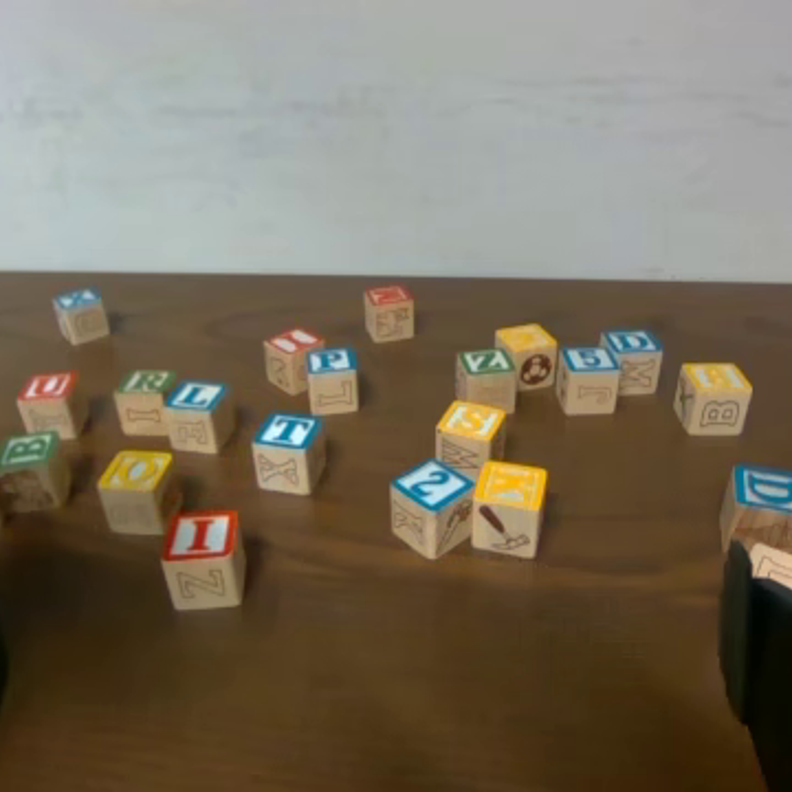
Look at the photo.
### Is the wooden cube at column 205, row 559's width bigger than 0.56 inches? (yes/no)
Yes.

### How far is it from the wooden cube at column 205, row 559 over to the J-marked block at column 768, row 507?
Estimated: 9.8 inches.

